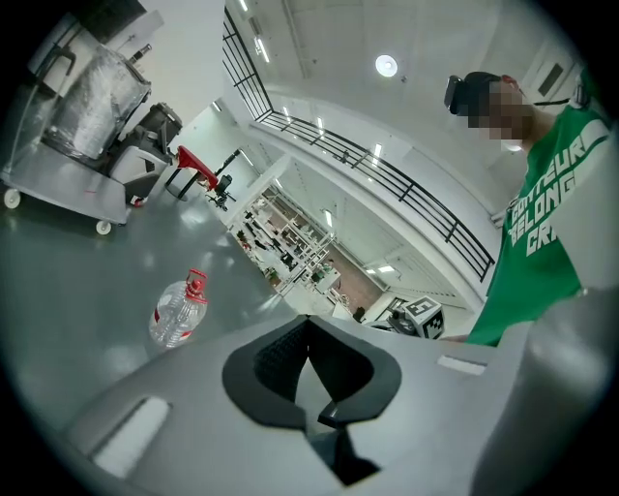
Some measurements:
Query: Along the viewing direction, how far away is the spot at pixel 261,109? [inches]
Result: roughly 154in
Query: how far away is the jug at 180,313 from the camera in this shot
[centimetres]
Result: roughly 53cm
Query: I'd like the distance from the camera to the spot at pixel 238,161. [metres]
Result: roughly 5.72m
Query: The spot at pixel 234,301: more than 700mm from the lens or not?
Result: yes
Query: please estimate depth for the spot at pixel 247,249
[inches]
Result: roughly 132in
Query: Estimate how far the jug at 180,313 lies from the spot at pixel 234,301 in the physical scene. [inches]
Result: roughly 43in
